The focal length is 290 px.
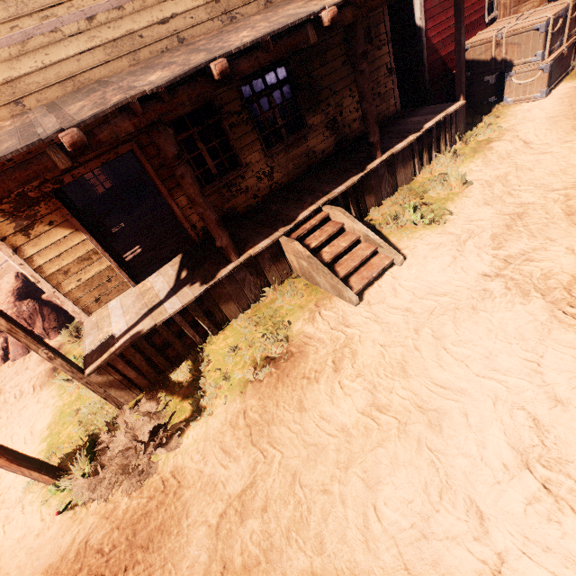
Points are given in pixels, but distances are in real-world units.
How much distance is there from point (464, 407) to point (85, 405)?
240 inches

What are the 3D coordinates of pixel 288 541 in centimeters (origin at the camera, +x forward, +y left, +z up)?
(279, 0, -246)

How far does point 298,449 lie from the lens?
11.1 ft

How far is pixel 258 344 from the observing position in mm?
4949

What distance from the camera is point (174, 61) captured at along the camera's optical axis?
4.14 meters

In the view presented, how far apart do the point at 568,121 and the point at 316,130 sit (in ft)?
18.8

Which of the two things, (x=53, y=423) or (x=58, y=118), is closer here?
(x=58, y=118)

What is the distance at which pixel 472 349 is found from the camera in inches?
138

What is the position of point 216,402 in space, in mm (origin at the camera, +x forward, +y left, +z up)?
(4355, 1082, -1735)

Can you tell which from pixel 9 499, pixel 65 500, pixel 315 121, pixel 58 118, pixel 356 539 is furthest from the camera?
pixel 315 121

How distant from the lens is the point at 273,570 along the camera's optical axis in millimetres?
2682

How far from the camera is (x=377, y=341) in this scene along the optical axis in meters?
4.11

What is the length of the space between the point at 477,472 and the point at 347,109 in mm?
8178

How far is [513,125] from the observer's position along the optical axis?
24.3 feet

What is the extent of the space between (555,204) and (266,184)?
5.61 m

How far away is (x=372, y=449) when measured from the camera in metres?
3.11

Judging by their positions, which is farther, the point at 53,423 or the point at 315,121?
the point at 315,121

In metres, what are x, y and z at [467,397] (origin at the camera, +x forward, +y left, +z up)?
(3.15, -1.96, -1.19)

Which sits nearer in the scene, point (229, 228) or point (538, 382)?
point (538, 382)

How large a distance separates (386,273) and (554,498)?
337cm

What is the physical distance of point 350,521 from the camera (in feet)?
8.95

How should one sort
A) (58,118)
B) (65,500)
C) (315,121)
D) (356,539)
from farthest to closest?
1. (315,121)
2. (65,500)
3. (58,118)
4. (356,539)

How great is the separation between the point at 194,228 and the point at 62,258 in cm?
252
